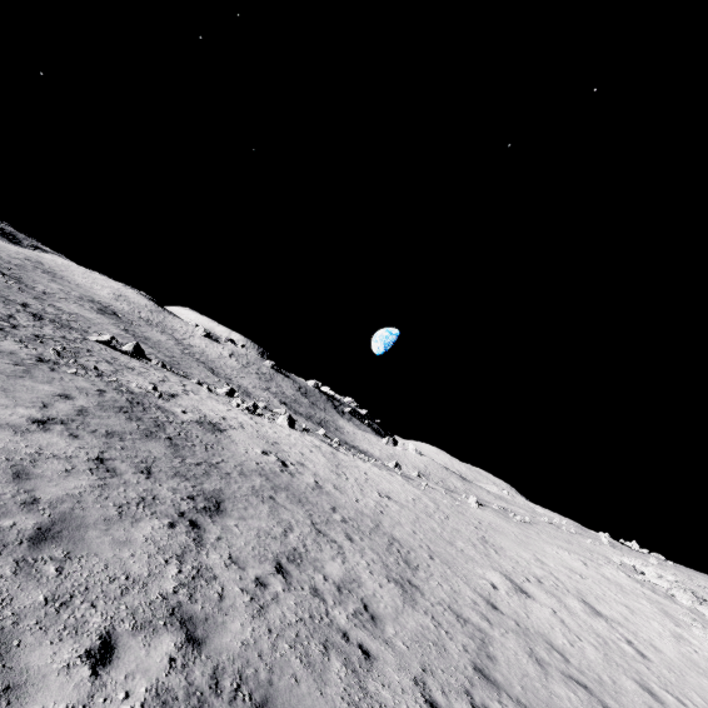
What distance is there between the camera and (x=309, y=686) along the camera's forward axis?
533 cm

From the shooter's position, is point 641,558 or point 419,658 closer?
point 419,658

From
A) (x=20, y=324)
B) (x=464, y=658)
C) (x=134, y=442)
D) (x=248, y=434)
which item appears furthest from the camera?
(x=20, y=324)

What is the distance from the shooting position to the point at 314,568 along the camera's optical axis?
29.3 feet

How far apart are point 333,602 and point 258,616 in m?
2.03

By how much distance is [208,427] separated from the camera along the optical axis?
1855cm

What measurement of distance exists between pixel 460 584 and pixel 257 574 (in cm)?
725

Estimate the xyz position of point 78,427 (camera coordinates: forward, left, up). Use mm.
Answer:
(10676, 7114, -1927)

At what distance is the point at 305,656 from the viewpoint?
19.3 ft

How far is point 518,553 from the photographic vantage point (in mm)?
17614

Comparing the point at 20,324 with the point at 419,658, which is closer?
the point at 419,658

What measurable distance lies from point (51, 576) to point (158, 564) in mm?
1532

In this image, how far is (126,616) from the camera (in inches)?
199

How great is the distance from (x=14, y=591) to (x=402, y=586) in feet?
26.5

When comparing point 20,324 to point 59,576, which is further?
point 20,324

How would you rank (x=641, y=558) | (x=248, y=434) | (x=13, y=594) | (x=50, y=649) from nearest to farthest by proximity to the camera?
(x=50, y=649) → (x=13, y=594) → (x=248, y=434) → (x=641, y=558)

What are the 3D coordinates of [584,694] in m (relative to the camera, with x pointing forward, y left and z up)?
(8.40, -5.02, -7.41)

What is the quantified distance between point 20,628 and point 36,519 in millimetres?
2254

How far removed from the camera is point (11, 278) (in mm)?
55423

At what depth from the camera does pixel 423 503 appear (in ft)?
69.3

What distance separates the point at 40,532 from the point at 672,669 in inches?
640

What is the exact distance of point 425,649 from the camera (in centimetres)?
754

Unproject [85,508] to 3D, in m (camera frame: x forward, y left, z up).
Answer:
(7.00, 4.55, -2.65)
